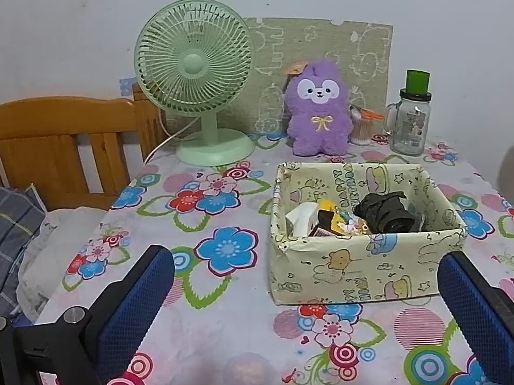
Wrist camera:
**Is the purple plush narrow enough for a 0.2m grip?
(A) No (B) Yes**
B

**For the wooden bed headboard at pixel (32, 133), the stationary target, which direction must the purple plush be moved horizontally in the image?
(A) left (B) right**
A

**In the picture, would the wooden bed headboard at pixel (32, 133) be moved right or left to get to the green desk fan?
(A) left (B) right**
B

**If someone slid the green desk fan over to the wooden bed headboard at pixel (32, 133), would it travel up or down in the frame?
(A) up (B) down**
B

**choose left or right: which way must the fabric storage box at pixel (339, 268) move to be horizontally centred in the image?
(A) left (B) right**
A

